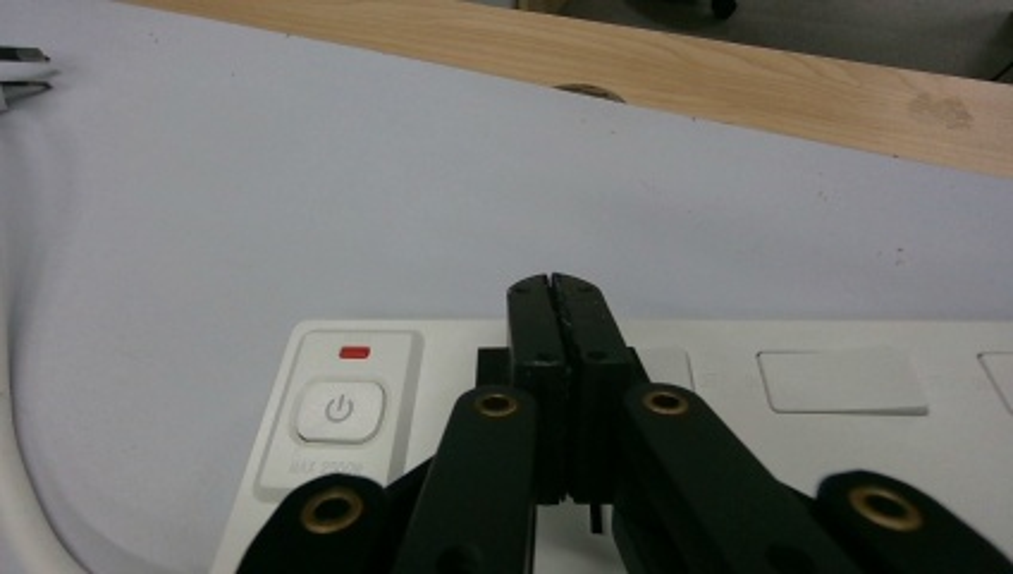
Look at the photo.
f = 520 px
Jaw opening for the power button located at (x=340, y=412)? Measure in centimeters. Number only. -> 1.3
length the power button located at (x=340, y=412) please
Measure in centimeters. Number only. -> 1.8
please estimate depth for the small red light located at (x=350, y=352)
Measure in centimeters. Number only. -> 11.6
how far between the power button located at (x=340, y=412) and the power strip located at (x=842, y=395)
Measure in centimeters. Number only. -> 10.2
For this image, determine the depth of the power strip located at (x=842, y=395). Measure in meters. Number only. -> 0.103
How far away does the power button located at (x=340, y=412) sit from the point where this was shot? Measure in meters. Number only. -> 0.108
